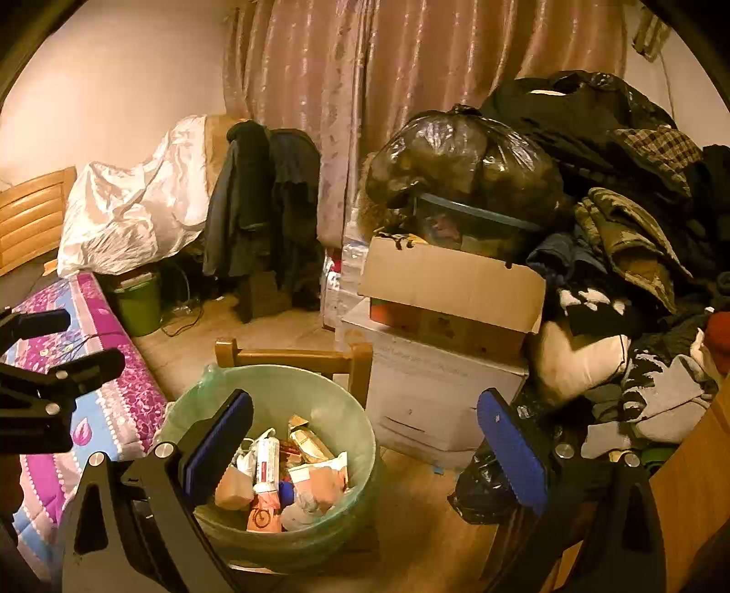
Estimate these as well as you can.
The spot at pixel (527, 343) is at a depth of 62 cm.
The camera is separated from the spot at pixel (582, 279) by 41 cm.
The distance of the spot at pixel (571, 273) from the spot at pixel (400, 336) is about 42 cm.
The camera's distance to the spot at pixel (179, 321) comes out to 136 cm.
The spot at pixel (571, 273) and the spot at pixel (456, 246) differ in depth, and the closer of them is the spot at pixel (571, 273).
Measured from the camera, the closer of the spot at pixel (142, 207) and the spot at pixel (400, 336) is the spot at pixel (400, 336).
